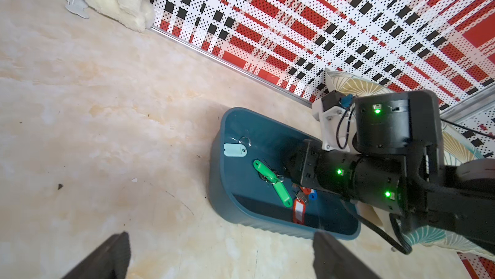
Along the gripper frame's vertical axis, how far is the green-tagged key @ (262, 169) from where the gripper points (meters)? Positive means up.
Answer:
-0.138
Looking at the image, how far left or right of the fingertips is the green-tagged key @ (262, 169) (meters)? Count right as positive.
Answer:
0.076
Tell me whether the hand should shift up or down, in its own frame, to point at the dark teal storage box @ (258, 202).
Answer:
down
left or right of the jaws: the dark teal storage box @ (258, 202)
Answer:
right
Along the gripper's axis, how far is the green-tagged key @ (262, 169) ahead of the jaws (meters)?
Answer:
0.230
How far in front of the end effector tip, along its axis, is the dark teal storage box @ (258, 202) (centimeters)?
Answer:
18.1
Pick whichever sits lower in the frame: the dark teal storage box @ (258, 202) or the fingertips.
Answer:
the fingertips
